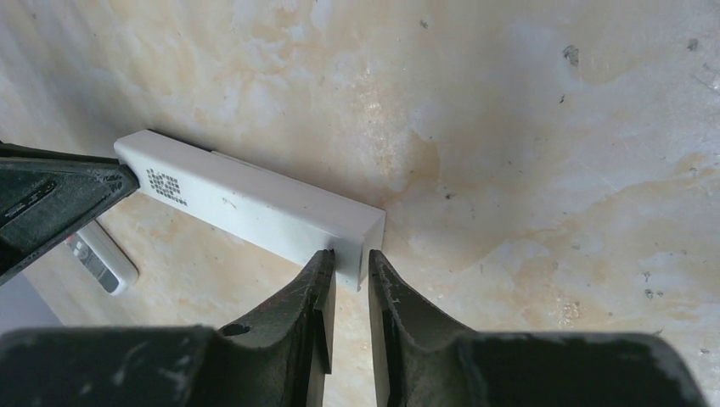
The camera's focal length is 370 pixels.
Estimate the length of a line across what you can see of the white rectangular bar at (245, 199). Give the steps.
Actual size ≈ 3.4 cm
Opposite edges: (231, 232), (259, 168)
Size in the image = √((259 − 231)² + (232 − 168)²) = 70 px
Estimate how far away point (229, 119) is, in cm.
17.9
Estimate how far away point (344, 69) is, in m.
0.137
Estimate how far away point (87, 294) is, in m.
0.440
